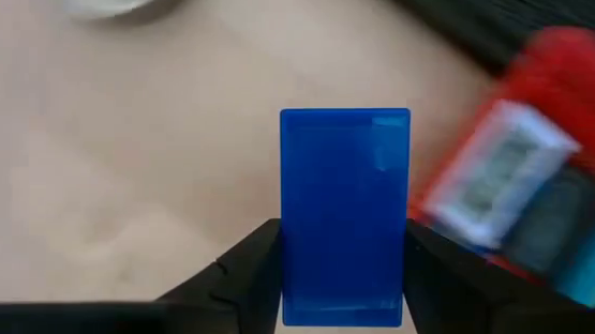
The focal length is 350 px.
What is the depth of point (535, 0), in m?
0.18
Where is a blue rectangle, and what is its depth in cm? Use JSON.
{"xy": [342, 145], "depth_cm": 9.1}
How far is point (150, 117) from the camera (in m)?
0.18
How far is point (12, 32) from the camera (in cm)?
17.4
